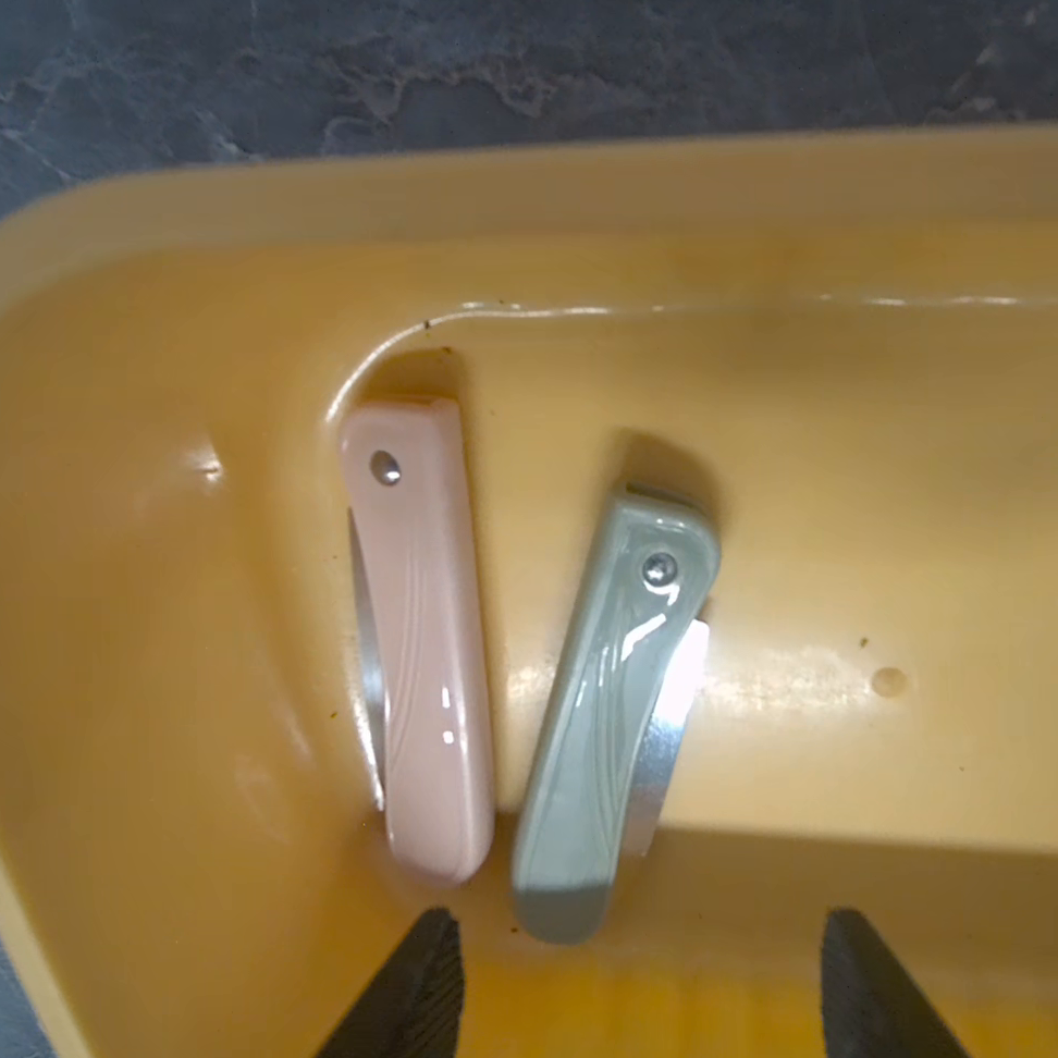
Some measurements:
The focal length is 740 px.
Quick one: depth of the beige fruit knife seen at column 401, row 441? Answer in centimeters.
12.8 cm
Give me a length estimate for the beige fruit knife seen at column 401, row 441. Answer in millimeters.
98 mm
